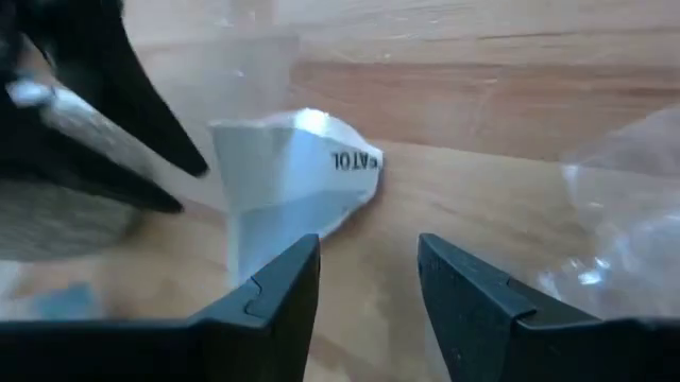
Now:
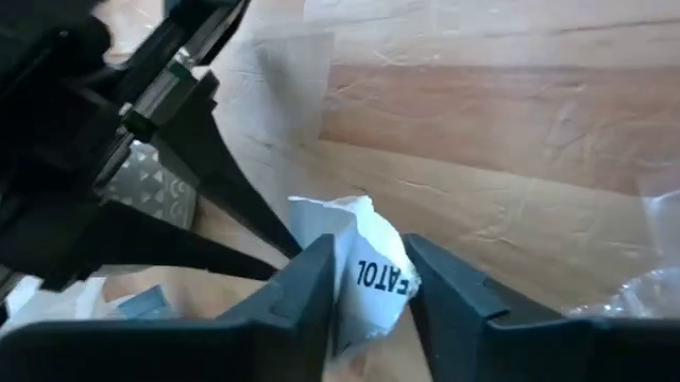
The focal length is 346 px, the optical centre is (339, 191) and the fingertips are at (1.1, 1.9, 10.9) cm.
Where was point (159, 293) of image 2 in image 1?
[84, 290]
